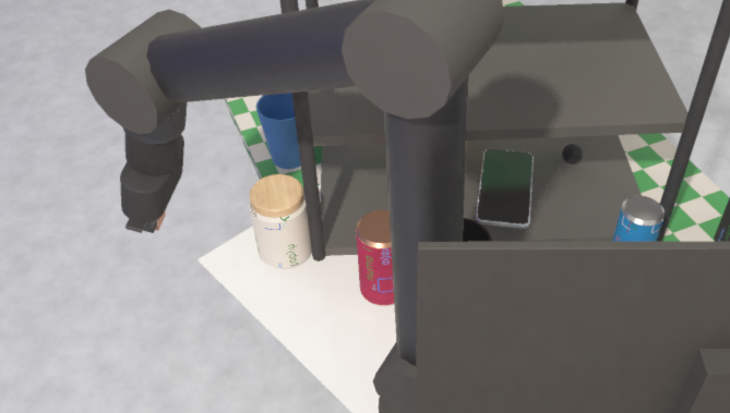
Operator: I'm trying to figure out if the ball located at (572, 154) or the jar located at (279, 220) is closer to the camera. Which?
Robot: jar
Operator: Less than 50 centimetres from the camera: is that where the surface at (589, 175) is? Reply YES or NO.
Robot: NO.
Operator: Tell me if the can located at (375, 257) is nearer to the camera than 200 centimetres. Reply YES or NO.
Robot: YES.
Operator: Has the phone located at (505, 189) got more than 80 centimetres of space between it and the camera? Reply YES or NO.
Robot: YES.
